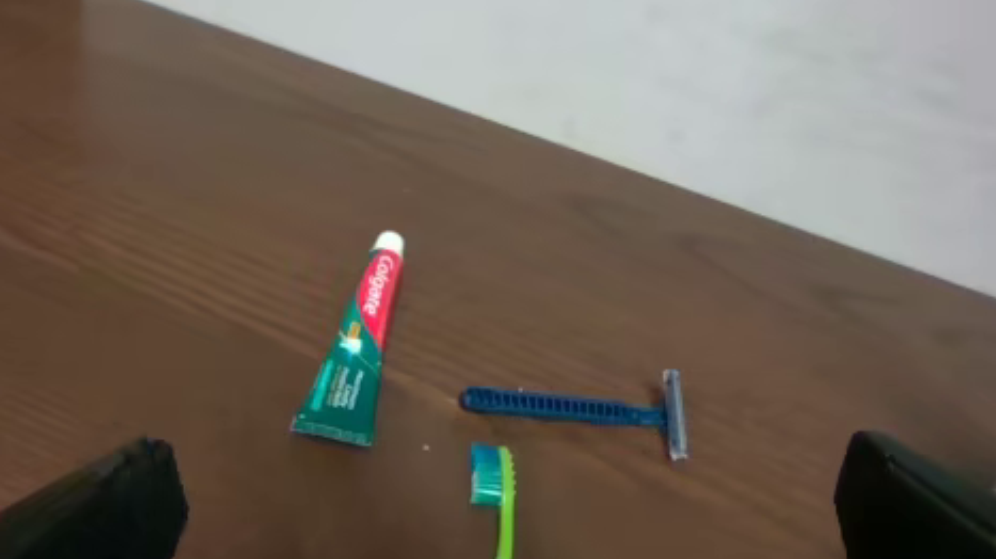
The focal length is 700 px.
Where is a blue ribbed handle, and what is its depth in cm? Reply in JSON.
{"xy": [480, 397], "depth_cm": 33.3}
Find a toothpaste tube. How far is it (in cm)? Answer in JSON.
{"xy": [333, 417], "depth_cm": 29.6}
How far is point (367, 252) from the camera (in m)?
0.418
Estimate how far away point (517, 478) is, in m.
0.305
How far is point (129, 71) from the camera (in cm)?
53.8
